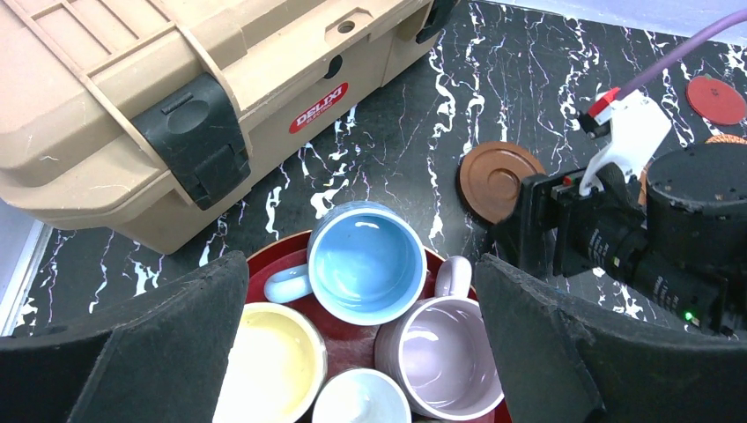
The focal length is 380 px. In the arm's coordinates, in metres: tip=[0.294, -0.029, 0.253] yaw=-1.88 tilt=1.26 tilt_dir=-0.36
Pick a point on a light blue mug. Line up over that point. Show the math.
Light blue mug: pixel (361, 275)
Where the gripper would land: (335, 311)
Gap right in the image ≈ 0.027 m
Gap up in the image ≈ 0.041 m
Image right, in the arm's axes = (cos(yaw), sin(yaw)) = (cos(-1.88), sin(-1.88)) = (-0.304, -0.953)
Image up, in the arm's axes = (-sin(yaw), cos(yaw)) = (0.953, -0.304)
Move = gap right × image right + gap up × image up = 0.027 × (-0.304, -0.953) + 0.041 × (0.953, -0.304) = (0.031, -0.038) m
New position = tip + move = (0.294, -0.029) + (0.031, -0.038) = (0.325, -0.067) m
Distance to move = √(0.031² + (-0.038)²) = 0.049 m
Lined up before the move (within 0.02 m)? 0.049 ≥ 0.02, so no
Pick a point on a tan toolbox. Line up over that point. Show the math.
Tan toolbox: pixel (166, 94)
Where the gripper would land: (335, 311)
Gap right in the image ≈ -0.102 m
Gap up in the image ≈ 0.099 m
Image right, in the arm's axes = (cos(yaw), sin(yaw)) = (cos(-1.88), sin(-1.88)) = (-0.304, -0.953)
Image up, in the arm's axes = (-sin(yaw), cos(yaw)) = (0.953, -0.304)
Move = gap right × image right + gap up × image up = -0.102 × (-0.304, -0.953) + 0.099 × (0.953, -0.304) = (0.125, 0.067) m
New position = tip + move = (0.294, -0.029) + (0.125, 0.067) = (0.419, 0.038) m
Distance to move = √(0.125² + 0.067²) = 0.142 m
Lined up before the move (within 0.02 m)? 0.142 ≥ 0.02, so no
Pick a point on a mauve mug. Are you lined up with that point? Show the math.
Mauve mug: pixel (434, 352)
Where the gripper would land: (335, 311)
Gap right in the image ≈ 0.096 m
Gap up in the image ≈ -0.027 m
Image right, in the arm's axes = (cos(yaw), sin(yaw)) = (cos(-1.88), sin(-1.88)) = (-0.304, -0.953)
Image up, in the arm's axes = (-sin(yaw), cos(yaw)) = (0.953, -0.304)
Move = gap right × image right + gap up × image up = 0.096 × (-0.304, -0.953) + (-0.027) × (0.953, -0.304) = (-0.055, -0.083) m
New position = tip + move = (0.294, -0.029) + (-0.055, -0.083) = (0.239, -0.112) m
Distance to move = √((-0.055)² + (-0.083)²) = 0.100 m
Lined up (within 0.02 m)? 0.100 ≥ 0.02, so no
